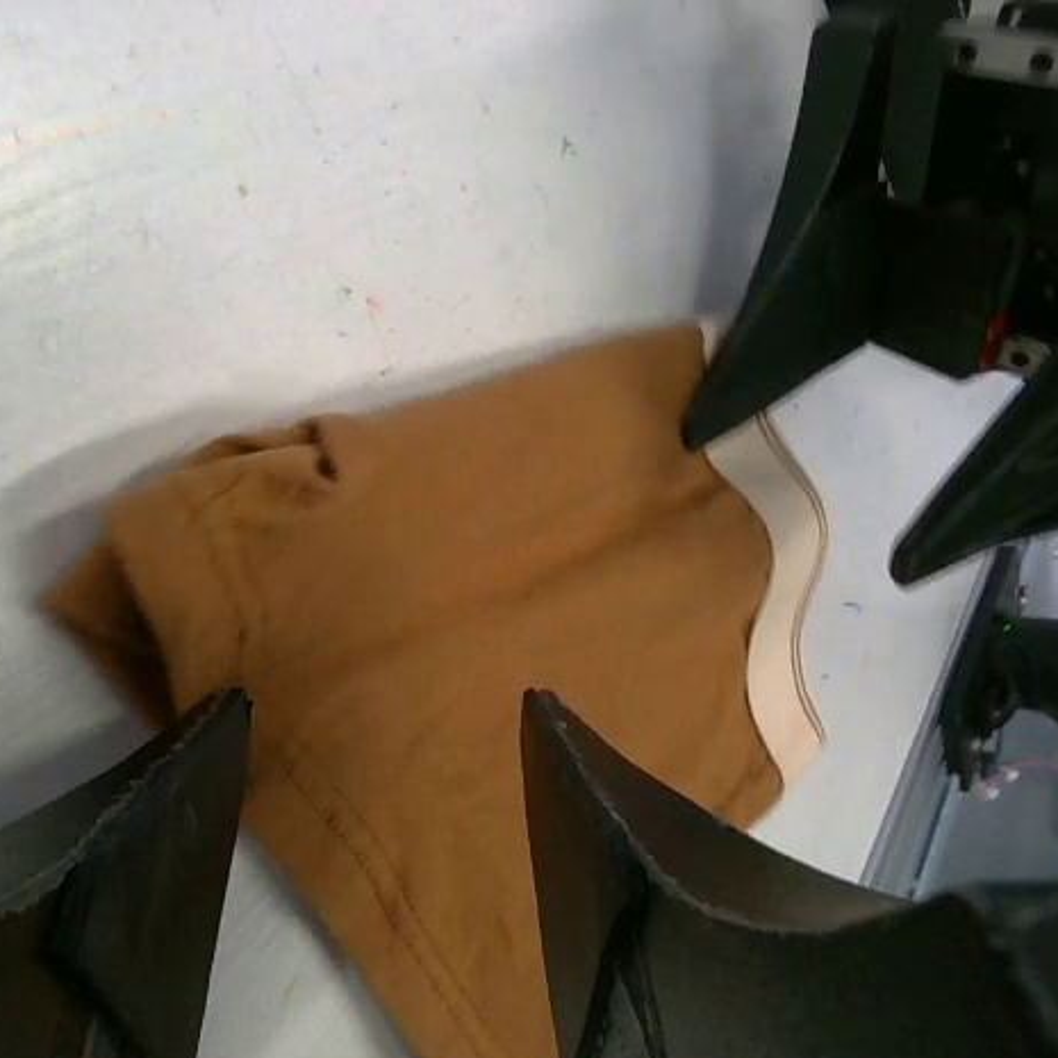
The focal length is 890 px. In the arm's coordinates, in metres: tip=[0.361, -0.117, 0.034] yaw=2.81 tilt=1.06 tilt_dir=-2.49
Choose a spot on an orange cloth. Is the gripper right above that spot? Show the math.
Orange cloth: pixel (417, 563)
Spot straight below the gripper: (307, 683)
Gap right in the picture ≈ 0.028 m
Gap up in the picture ≈ 0.021 m
Picture right, in the arm's axes = (cos(yaw), sin(yaw)) = (cos(2.81), sin(2.81)) = (-0.946, 0.326)
Picture up, in the arm's axes = (-sin(yaw), cos(yaw)) = (-0.326, -0.946)
Move = gap right * picture right + gap up * picture up = 0.028 * (-0.946, 0.326) + 0.021 * (-0.326, -0.946) = (-0.033, -0.011) m
New position = tip + move = (0.361, -0.117) + (-0.033, -0.011) = (0.328, -0.128) m
Length of the move = sqrt((-0.033)^2 + (-0.011)^2) = 0.035 m
Lined up (within 0.02 m)? 0.035 >= 0.02, so no
